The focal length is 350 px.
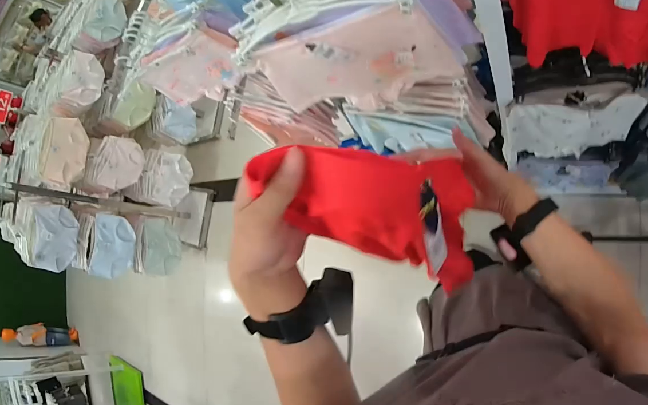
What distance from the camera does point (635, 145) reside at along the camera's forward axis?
0.748 m

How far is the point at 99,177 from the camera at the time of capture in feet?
5.020

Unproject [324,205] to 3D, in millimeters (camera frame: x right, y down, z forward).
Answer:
(0, 2, 240)

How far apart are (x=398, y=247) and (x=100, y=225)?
1708mm

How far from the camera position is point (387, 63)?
0.505 m

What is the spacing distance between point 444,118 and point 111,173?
5.237ft

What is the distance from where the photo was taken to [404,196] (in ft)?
0.783

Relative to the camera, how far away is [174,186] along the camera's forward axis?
186.1cm

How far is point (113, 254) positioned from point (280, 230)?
1676 mm

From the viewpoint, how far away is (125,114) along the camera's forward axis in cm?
161.2

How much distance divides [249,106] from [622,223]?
1.415 metres

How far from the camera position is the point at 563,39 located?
40.4 centimetres

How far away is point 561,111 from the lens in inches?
21.83

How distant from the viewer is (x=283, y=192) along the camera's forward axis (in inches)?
9.30

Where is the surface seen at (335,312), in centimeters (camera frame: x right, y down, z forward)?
(1.0, 11.1, 34.1)

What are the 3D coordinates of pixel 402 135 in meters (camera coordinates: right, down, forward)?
(0.171, -0.152, 0.758)
